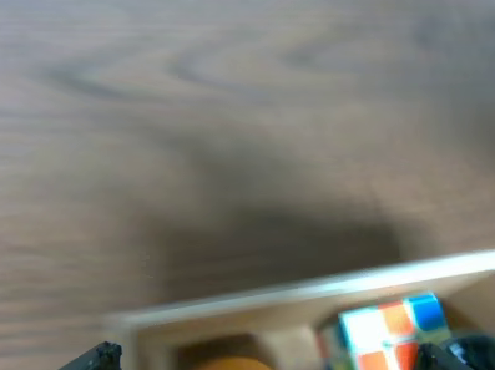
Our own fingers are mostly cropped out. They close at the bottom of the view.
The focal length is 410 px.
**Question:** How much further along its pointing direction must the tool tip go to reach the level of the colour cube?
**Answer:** ~9.0 centimetres.

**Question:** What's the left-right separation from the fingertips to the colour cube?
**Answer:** Right by 5.8 centimetres.

